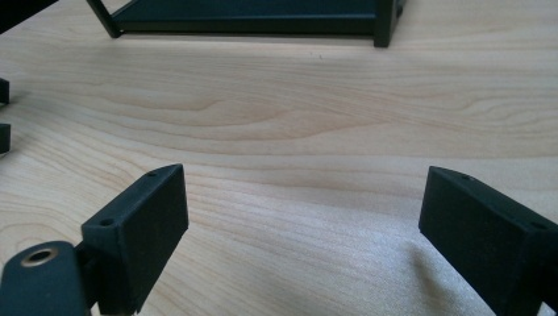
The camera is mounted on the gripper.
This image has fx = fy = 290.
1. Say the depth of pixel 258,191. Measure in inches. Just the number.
3.9
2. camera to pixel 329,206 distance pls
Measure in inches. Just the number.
3.6
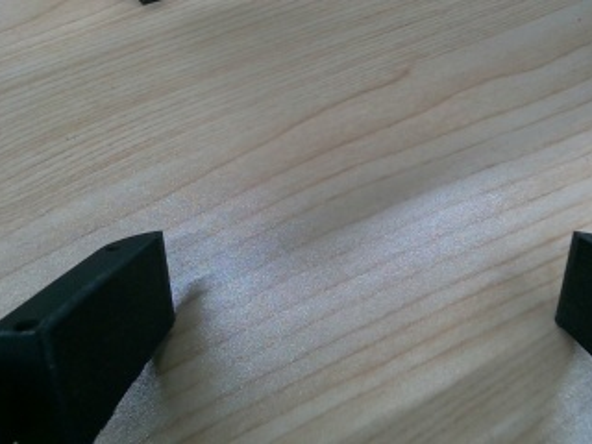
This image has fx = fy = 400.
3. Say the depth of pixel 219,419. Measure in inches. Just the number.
4.4
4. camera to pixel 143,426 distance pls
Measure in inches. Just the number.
4.4
